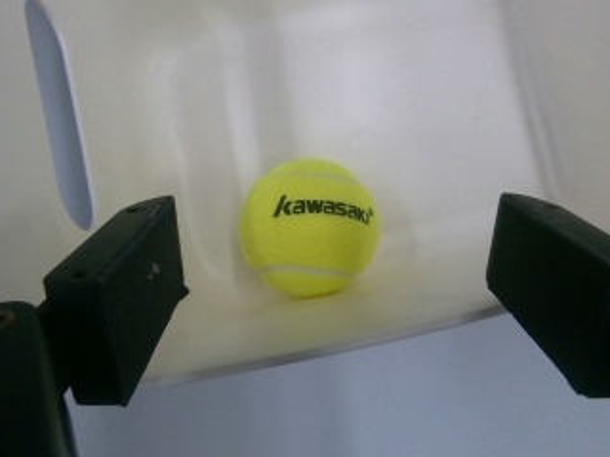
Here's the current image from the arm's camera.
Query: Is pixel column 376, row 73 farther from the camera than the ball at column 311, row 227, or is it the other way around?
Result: pixel column 376, row 73
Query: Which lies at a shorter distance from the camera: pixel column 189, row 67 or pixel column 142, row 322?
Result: pixel column 142, row 322
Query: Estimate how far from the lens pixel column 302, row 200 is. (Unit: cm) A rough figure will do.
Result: 18cm
